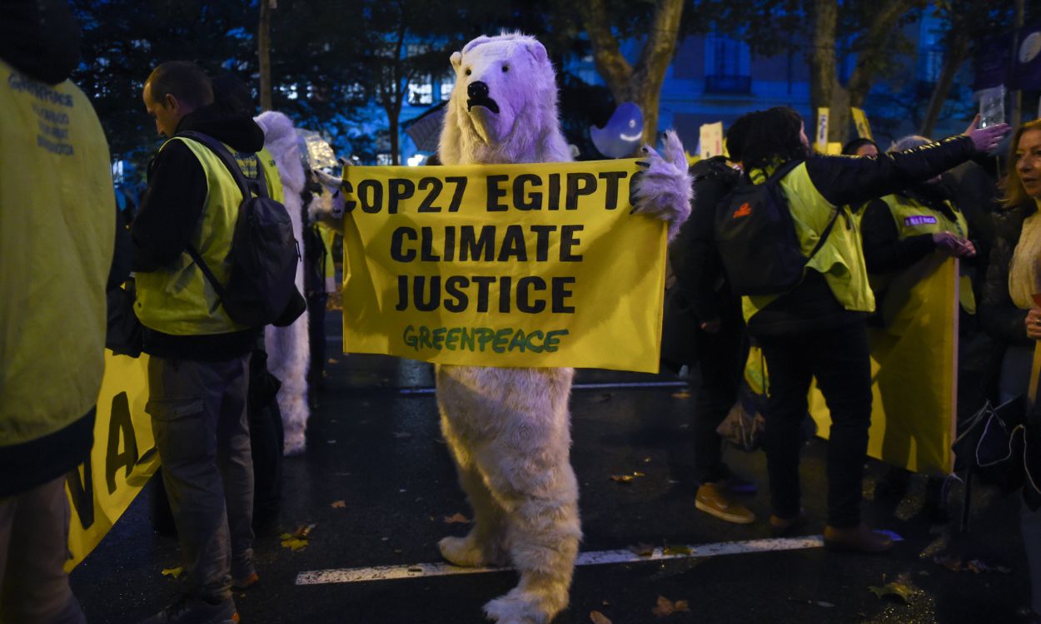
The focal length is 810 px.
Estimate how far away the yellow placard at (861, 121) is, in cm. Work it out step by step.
Edges: (856, 106), (866, 139)
Physical span ≈ 32.3 cm
Apparent span = √((866 - 856)² + (139 - 106)²) = 34 px
Depth = focal length × physical span / apparent span = 810 × 32.3 / 34 = 769.5 cm
